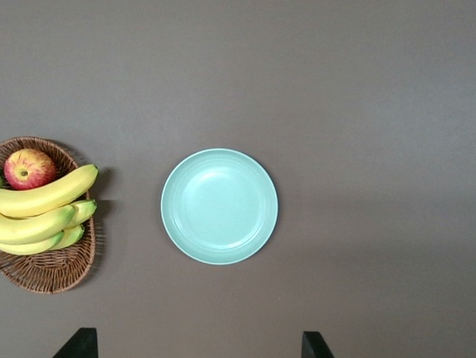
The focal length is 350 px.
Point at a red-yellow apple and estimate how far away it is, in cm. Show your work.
Location: (28, 168)
Opposite edges: (23, 149), (35, 187)
Span in the image = √((35 - 23)² + (187 - 149)²) = 40 px
Actual span ≈ 6.2 cm
Depth = focal length × actual span / span in the image = 350 × 6.2 / 40 = 54.2 cm
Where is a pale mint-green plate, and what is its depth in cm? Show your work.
Location: (220, 206)
Opposite edges: (161, 206), (277, 206)
Span in the image = 277 - 161 = 116 px
Actual span ≈ 19.8 cm
Depth = focal length × actual span / span in the image = 350 × 19.8 / 116 = 59.7 cm
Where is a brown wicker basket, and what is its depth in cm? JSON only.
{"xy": [52, 272], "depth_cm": 64.6}
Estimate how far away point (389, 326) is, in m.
0.634
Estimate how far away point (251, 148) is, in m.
0.592
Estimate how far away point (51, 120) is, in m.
0.605
